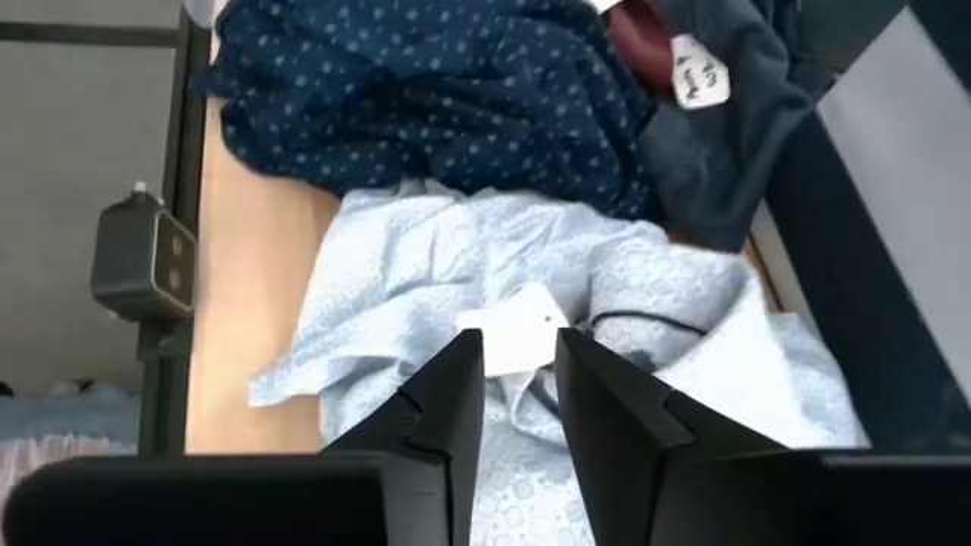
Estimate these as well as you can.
Tell me how much farther the gripper must advance to line up with the white tag.
A) 14.7 centimetres
B) 10.5 centimetres
Answer:
B
